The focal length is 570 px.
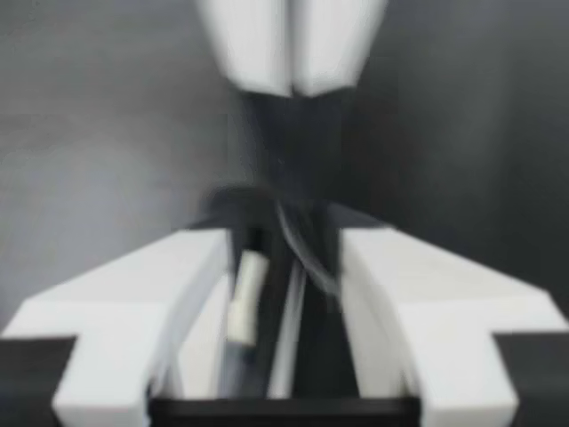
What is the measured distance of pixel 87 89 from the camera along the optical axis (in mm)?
410

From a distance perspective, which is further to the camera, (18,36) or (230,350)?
(18,36)

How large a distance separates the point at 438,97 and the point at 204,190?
0.170m

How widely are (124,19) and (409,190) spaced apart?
0.806 ft

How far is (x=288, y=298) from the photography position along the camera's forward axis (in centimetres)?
33.5

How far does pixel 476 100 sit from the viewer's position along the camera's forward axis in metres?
0.377

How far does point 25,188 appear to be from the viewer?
0.397m

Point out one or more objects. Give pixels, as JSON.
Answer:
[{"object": "thin pale strip", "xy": [299, 248]}]

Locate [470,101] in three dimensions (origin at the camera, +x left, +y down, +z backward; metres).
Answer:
(-0.126, -0.080, -0.378)

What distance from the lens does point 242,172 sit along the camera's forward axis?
0.379 meters

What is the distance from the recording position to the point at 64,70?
41.7 centimetres

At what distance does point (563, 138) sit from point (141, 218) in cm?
28.0

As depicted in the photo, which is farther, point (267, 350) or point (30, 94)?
point (30, 94)

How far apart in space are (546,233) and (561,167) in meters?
0.045

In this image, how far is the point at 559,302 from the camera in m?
0.339

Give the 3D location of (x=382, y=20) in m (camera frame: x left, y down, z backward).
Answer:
(-0.071, -0.142, -0.400)

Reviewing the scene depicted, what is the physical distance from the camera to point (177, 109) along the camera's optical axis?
1.303 feet
